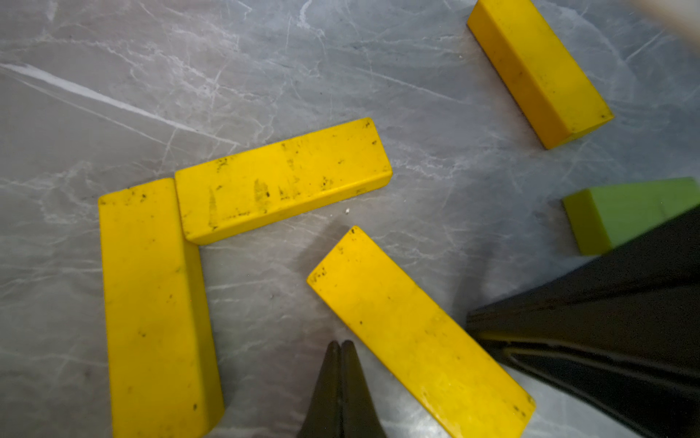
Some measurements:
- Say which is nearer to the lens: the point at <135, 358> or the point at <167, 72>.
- Pretty sure it's the point at <135, 358>.
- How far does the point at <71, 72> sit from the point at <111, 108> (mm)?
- Close to 33 millimetres.
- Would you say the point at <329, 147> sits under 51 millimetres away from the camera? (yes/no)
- No
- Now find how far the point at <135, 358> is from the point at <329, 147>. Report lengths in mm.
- 103 millimetres or so.
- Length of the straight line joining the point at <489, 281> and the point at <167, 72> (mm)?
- They're about 194 millimetres apart.
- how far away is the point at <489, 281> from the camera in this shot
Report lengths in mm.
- 114 millimetres or so.
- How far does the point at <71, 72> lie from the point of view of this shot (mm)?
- 131 millimetres.
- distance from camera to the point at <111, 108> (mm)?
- Its depth is about 127 millimetres.
